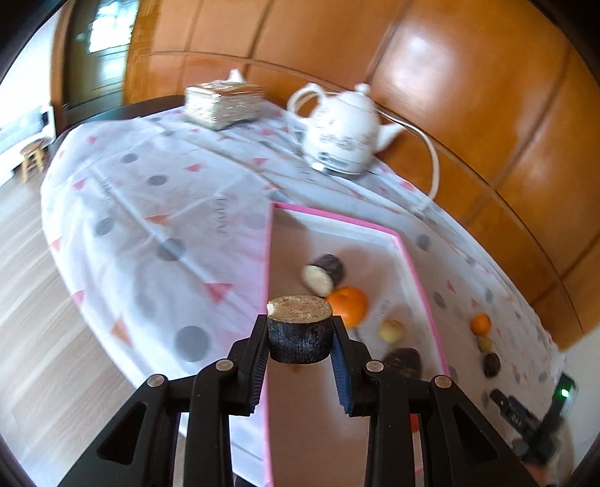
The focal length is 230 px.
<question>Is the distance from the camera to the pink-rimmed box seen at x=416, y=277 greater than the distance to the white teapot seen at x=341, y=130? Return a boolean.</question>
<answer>False</answer>
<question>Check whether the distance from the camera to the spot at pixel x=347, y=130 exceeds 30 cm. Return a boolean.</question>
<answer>True</answer>
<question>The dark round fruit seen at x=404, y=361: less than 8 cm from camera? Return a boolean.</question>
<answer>False</answer>
